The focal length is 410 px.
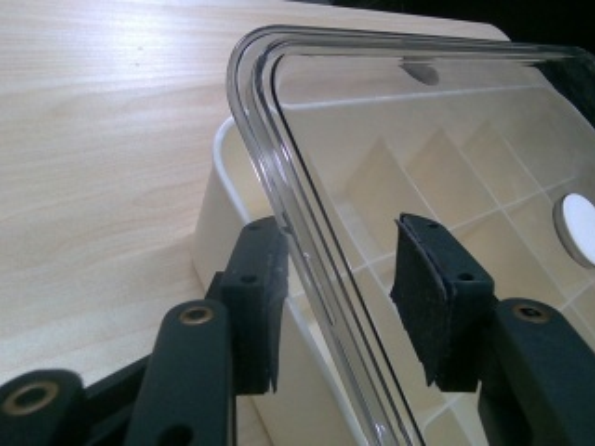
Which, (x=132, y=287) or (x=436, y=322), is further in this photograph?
(x=132, y=287)

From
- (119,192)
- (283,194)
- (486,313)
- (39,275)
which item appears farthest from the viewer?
(119,192)

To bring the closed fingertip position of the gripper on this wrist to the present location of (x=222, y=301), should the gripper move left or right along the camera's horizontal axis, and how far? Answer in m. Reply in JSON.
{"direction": "left", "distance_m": 0.025}

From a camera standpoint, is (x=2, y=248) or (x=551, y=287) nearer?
(x=2, y=248)

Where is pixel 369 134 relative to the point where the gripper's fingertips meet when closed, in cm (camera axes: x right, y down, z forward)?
(2.7, -5.5, 10.2)

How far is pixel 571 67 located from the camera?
27.0 cm

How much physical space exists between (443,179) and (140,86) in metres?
0.19

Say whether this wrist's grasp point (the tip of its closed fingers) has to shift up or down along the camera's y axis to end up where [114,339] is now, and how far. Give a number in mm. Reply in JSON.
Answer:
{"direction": "down", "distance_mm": 41}

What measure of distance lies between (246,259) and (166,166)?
154mm

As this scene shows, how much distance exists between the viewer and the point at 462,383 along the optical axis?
78 mm

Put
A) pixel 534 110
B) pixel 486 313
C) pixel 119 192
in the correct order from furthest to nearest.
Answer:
pixel 534 110 > pixel 119 192 > pixel 486 313

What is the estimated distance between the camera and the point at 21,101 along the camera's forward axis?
8.11 inches

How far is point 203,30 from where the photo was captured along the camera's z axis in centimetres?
29.2

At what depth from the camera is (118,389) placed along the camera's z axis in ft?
0.20

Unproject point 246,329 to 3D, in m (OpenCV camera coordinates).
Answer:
(-0.010, 0.020, 0.075)

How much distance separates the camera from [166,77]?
254 millimetres

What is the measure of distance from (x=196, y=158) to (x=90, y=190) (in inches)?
2.33

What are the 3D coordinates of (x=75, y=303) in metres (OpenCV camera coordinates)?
(-0.093, 0.034, 0.168)

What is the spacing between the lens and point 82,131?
21.1 cm

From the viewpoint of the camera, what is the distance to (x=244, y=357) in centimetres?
7.6

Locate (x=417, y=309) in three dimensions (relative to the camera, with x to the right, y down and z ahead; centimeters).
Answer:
(2.6, 1.9, 8.6)

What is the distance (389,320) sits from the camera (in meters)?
0.17

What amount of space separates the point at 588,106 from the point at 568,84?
0.02 metres

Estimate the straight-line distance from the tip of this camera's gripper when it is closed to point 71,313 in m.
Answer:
0.12

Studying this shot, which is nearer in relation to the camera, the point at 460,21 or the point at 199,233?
the point at 199,233

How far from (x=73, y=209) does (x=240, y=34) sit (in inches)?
7.55
